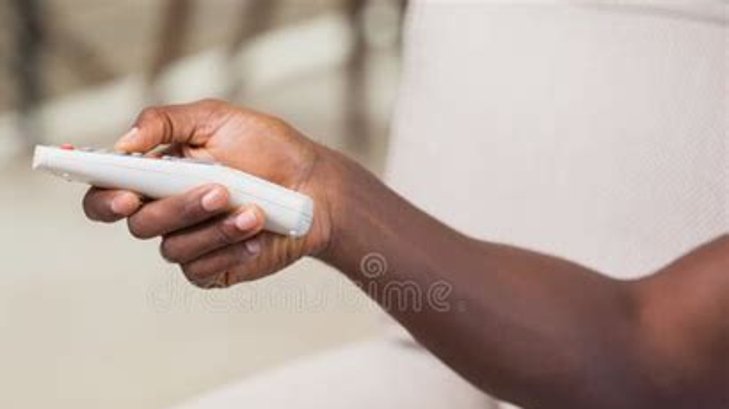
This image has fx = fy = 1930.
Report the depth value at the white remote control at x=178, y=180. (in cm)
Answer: 110.6
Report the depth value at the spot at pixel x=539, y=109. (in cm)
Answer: 148.7
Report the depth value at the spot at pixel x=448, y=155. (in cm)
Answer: 152.9
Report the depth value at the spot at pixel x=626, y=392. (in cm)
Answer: 122.5
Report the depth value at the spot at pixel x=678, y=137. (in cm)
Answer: 142.8
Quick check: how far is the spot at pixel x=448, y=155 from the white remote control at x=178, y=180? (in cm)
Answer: 46.4
